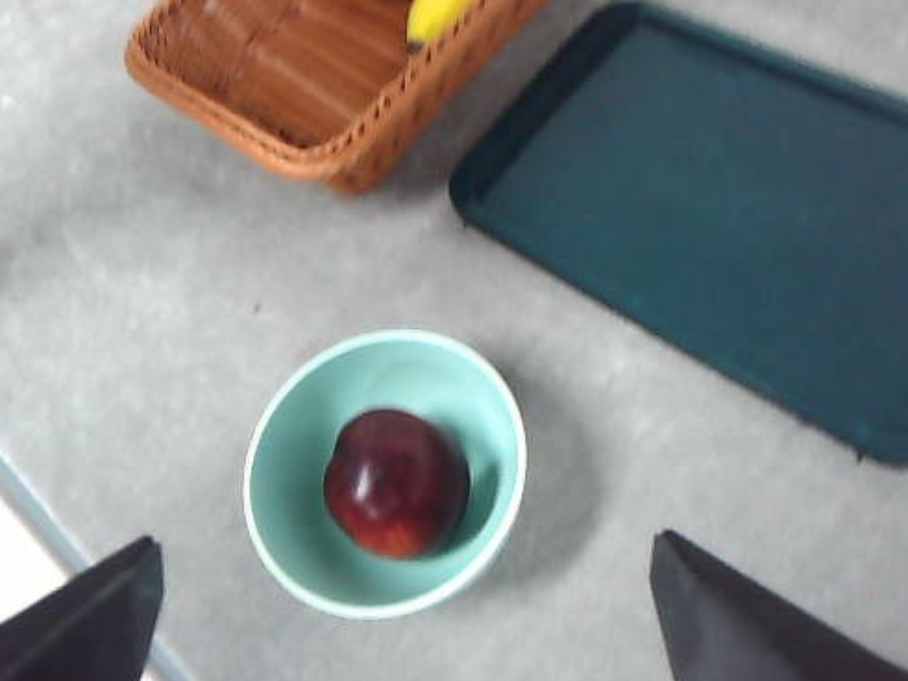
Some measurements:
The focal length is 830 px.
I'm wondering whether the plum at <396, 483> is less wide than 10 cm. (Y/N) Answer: Y.
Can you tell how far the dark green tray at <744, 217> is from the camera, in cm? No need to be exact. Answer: 40
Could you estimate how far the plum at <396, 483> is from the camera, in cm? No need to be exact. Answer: 34
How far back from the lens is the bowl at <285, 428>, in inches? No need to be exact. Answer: 15
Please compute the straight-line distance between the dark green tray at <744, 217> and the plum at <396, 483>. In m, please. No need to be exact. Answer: 0.21
